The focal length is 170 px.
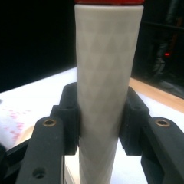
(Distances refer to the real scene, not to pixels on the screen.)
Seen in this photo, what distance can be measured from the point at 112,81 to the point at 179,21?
2009 mm

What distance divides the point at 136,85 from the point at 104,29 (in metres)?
0.517

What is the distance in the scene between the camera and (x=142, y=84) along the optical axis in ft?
1.859

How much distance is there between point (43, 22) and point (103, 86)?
124.8cm

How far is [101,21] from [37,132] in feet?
0.156

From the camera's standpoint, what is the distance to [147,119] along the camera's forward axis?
7.7cm

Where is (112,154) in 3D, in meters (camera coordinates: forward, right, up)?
(0.096, 0.012, -0.036)

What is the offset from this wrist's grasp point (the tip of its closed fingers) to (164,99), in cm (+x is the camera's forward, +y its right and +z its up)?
(38.3, 20.7, -1.5)

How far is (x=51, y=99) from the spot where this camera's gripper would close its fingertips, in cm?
33.9

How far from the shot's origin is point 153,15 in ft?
5.757

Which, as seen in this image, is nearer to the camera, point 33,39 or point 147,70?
point 33,39

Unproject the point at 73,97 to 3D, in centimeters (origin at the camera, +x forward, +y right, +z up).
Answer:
(8.7, -1.0, -0.3)

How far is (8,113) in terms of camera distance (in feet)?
1.248

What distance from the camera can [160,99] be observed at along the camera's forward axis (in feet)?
1.623

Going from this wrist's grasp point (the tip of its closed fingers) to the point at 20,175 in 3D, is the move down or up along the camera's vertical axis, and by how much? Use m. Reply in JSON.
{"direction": "down", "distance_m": 0.017}

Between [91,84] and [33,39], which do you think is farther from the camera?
[33,39]

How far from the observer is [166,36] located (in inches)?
71.17

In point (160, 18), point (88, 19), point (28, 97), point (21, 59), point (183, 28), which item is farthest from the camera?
point (160, 18)

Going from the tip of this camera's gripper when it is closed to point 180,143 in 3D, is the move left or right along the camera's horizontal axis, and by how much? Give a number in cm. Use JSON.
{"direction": "right", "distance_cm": 2.9}

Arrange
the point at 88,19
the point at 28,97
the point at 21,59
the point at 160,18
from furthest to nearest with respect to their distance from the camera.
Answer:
the point at 160,18 > the point at 21,59 > the point at 28,97 > the point at 88,19

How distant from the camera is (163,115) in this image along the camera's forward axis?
1.327 feet

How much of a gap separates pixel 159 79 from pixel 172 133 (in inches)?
78.73

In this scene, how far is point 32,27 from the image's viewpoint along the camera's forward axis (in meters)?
1.107

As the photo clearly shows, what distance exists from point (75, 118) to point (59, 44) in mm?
1360

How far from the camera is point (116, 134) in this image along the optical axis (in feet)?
0.291

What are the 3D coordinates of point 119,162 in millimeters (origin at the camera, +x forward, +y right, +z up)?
(286, 46, -121)

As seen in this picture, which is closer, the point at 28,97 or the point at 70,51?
the point at 28,97
